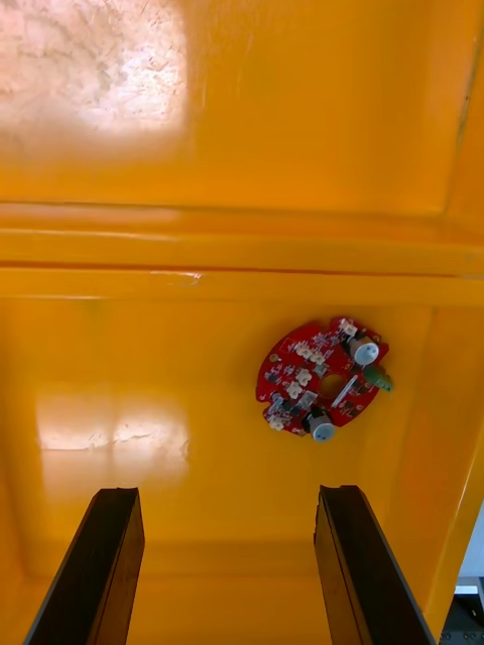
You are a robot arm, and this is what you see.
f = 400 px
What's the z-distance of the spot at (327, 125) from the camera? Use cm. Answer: 22.1cm
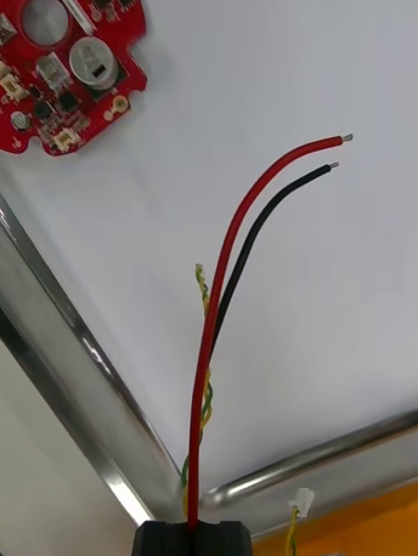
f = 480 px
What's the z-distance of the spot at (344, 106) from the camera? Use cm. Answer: 19.4cm
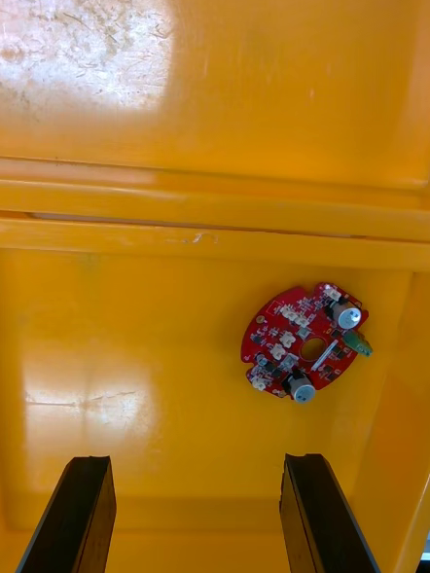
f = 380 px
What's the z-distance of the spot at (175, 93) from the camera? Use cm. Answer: 21.9cm
